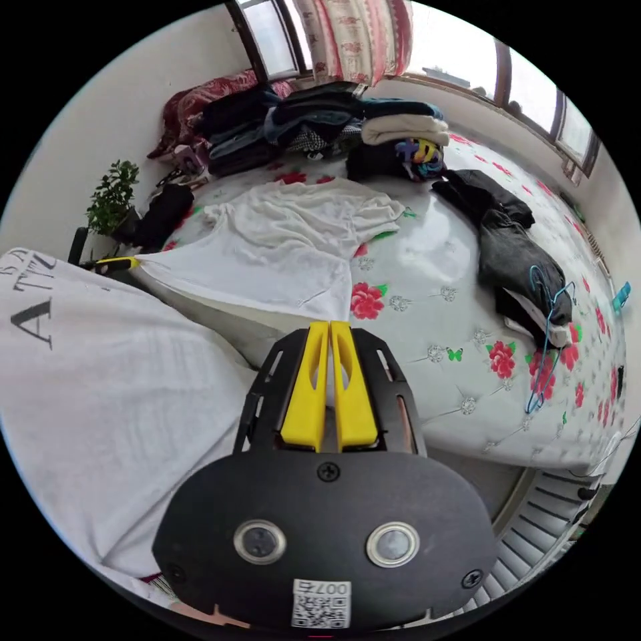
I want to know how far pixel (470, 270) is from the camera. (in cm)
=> 35.7 centimetres
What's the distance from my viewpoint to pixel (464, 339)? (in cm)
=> 31.4 centimetres
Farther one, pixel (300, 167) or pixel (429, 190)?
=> pixel (300, 167)
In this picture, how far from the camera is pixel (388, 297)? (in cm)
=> 36.7 centimetres
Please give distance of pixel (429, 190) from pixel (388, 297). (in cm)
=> 47.3 centimetres
